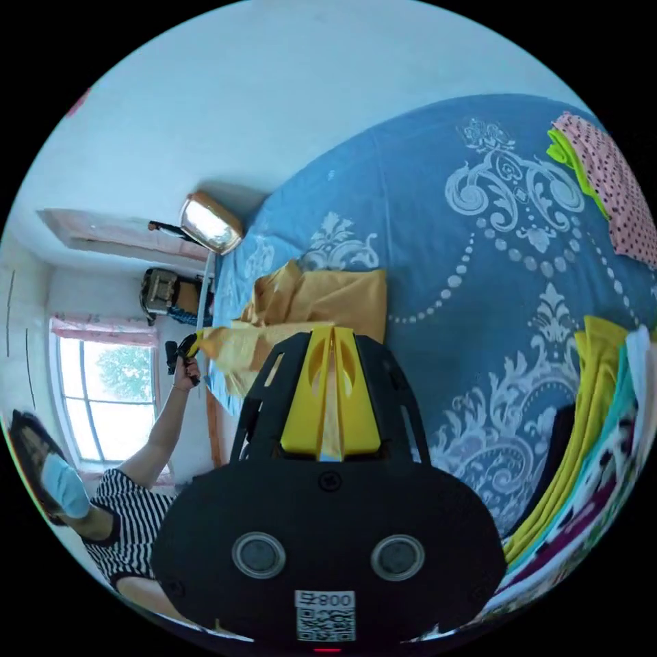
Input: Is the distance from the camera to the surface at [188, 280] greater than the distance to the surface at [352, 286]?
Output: Yes
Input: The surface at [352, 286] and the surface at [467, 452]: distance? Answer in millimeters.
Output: About 279 mm
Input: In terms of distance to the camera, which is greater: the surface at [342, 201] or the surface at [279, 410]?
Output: The surface at [342, 201]
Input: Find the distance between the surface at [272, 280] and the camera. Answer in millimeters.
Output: About 509 mm
